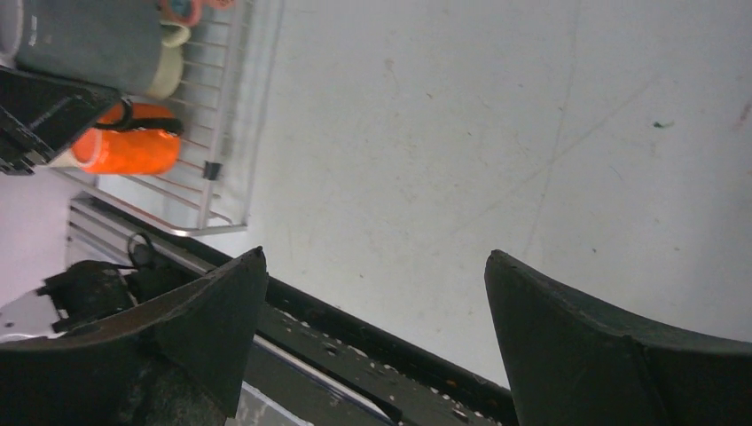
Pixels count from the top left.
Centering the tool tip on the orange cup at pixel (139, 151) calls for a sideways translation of 27.0 cm to the left.
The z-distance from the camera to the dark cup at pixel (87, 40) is 29.2 cm.
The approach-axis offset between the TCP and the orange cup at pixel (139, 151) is 24.5 cm.
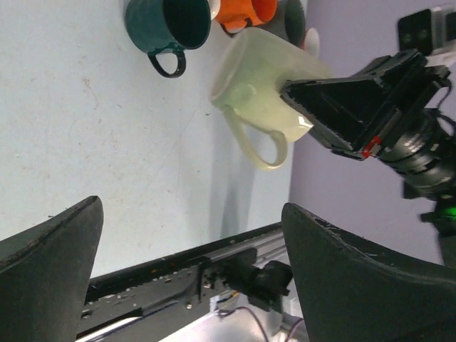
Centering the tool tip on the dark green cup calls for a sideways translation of 2.0 cm to the left.
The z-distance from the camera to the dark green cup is 44.4 cm.
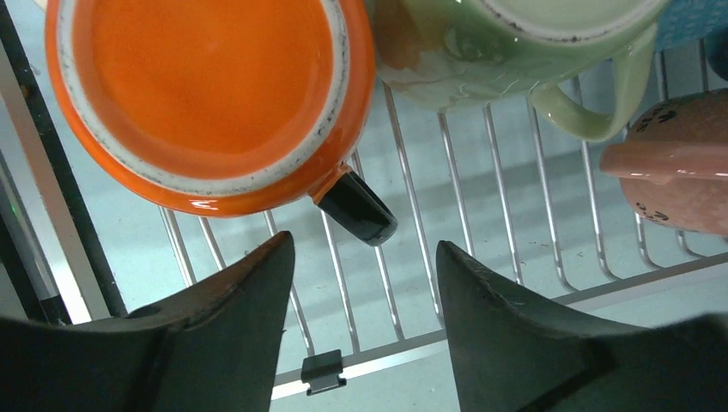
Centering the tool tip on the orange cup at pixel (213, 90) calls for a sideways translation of 3.7 cm to the left.
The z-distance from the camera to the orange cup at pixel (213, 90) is 9.2 cm.
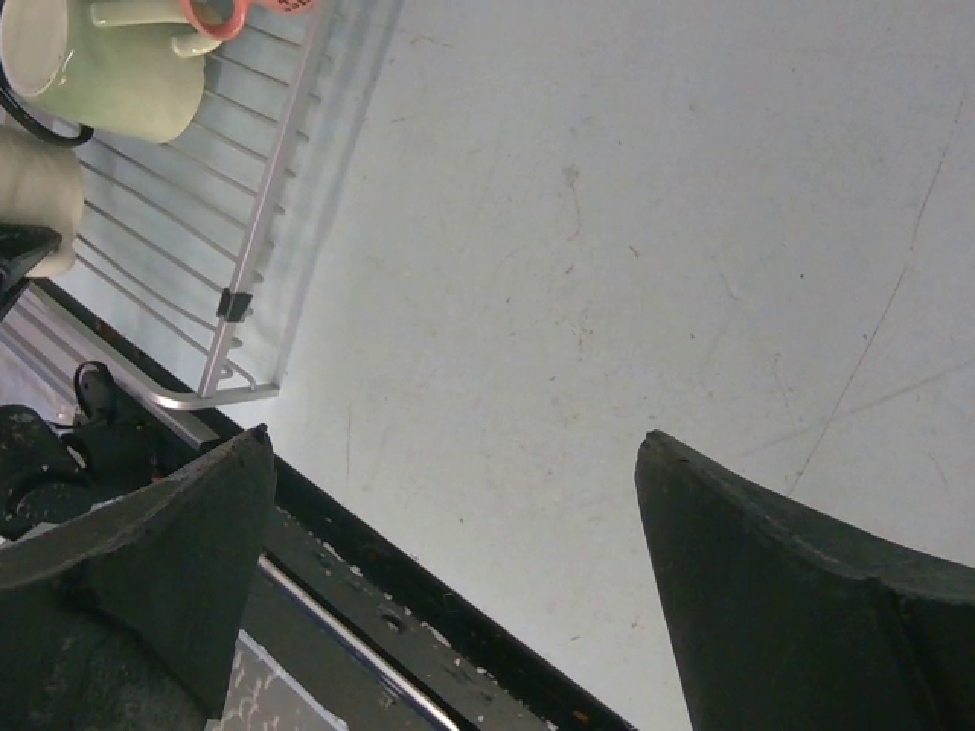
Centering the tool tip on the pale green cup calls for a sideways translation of 20.8 cm to the left.
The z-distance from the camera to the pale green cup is 38.3 cm.
